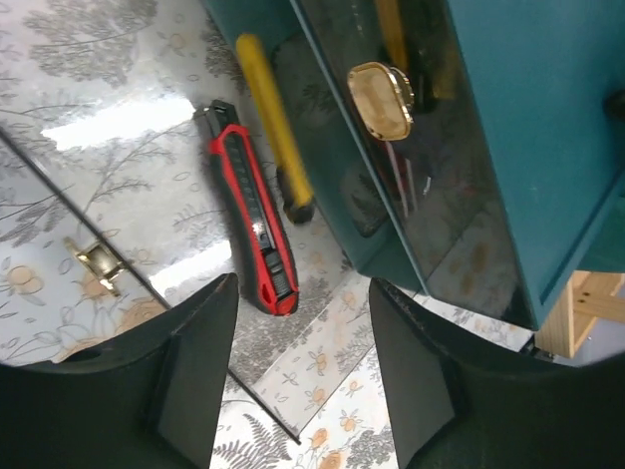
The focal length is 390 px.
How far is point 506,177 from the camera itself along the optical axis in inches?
7.47

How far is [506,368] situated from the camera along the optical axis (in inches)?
2.49

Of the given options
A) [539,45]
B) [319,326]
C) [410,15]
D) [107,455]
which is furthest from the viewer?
[319,326]

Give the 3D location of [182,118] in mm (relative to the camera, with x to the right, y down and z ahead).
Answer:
(-83, -74, 249)

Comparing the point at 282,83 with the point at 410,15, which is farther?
the point at 282,83

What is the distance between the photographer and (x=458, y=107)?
0.170 meters

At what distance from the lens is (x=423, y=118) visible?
18.7 centimetres

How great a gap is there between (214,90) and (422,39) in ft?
0.488

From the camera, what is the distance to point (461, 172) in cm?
19.3

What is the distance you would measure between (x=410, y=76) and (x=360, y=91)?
2.5 centimetres

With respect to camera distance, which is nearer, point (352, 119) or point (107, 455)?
point (107, 455)

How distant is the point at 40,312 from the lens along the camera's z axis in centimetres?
21.6

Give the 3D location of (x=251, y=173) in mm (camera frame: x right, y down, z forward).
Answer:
(-42, -42, 267)

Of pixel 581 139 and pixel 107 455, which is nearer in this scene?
pixel 107 455

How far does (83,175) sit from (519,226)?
241mm

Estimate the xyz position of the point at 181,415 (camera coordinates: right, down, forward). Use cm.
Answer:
(-3.0, 4.1, 8.7)

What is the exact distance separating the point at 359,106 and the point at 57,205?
0.173 meters

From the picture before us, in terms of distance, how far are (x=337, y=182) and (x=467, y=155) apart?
157mm

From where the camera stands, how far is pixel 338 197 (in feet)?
1.101

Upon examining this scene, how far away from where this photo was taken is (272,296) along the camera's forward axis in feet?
0.930

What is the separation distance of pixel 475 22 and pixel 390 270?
211 mm

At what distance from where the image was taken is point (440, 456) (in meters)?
0.076

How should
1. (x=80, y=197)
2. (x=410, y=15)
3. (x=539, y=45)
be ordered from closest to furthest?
(x=410, y=15)
(x=539, y=45)
(x=80, y=197)
